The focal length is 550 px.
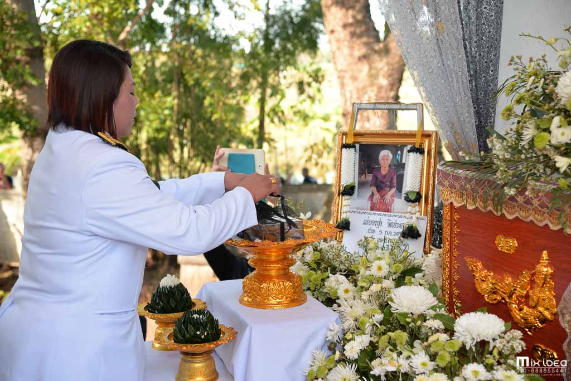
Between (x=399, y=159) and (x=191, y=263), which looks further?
(x=191, y=263)

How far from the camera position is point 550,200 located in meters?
1.48

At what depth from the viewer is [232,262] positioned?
9.83ft

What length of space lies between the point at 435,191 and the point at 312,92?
4.66m

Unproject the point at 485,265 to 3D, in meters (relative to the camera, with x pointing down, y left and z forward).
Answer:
(0.24, -0.65, 1.78)

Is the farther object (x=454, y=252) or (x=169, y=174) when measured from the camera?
(x=169, y=174)

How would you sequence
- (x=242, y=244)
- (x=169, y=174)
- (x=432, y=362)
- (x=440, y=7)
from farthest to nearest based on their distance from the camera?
(x=169, y=174), (x=440, y=7), (x=242, y=244), (x=432, y=362)

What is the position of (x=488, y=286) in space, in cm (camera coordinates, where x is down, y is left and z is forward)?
(30, -64, 175)

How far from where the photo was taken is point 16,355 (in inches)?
57.3

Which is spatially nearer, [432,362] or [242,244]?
[432,362]

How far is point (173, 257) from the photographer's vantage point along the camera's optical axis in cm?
598

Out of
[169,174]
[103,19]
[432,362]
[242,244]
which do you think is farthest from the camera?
[169,174]

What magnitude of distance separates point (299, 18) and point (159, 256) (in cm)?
299

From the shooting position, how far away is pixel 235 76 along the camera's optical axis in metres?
6.20

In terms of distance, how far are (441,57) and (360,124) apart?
1.97m

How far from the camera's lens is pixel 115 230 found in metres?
1.40

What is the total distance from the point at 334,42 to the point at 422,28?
7.61 ft

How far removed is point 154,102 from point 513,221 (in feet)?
15.4

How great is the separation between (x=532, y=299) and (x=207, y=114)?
4988 millimetres

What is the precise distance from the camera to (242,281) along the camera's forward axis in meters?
2.11

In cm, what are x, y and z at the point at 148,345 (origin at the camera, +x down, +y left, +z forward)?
(56, 50, 200)

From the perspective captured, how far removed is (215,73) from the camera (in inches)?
236

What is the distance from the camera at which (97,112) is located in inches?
58.3
